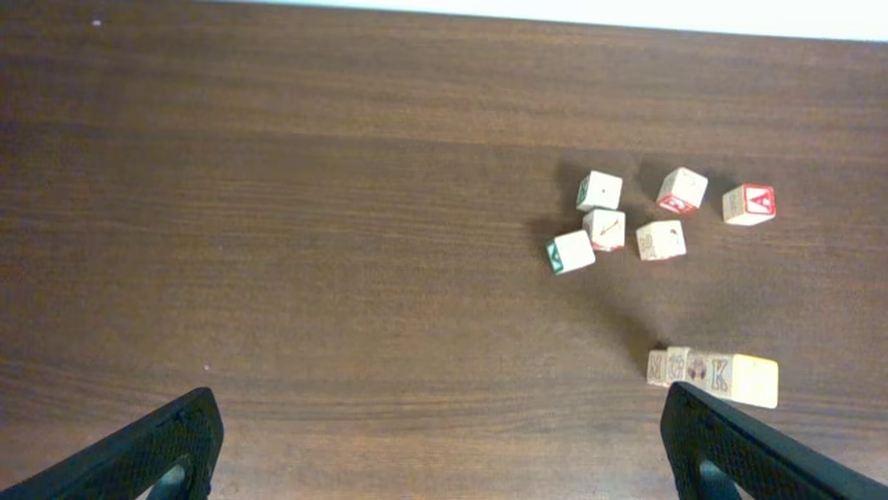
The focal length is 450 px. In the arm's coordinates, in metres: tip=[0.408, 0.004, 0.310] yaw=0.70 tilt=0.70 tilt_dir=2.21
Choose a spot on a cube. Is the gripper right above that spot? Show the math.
Cube: at (747, 202)
Spot straight below the gripper: (425, 372)
Offset right in the image ≈ 0.304 m
Offset up in the image ≈ 0.159 m
Image right, in the arm's axes = (cos(yaw), sin(yaw)) = (cos(0.70), sin(0.70)) = (0.765, 0.644)
Image up, in the arm's axes = (-sin(yaw), cos(yaw)) = (-0.644, 0.765)
Move = offset right * image right + offset up * image up = 0.304 * (0.765, 0.644) + 0.159 * (-0.644, 0.765) = (0.130, 0.317) m
Goal = tip + move = (0.408, 0.004) + (0.130, 0.317) = (0.538, 0.321) m
Distance to move = sqrt(0.130^2 + 0.317^2) = 0.343 m
Lined up (within 0.02 m)? 0.343 >= 0.02, so no
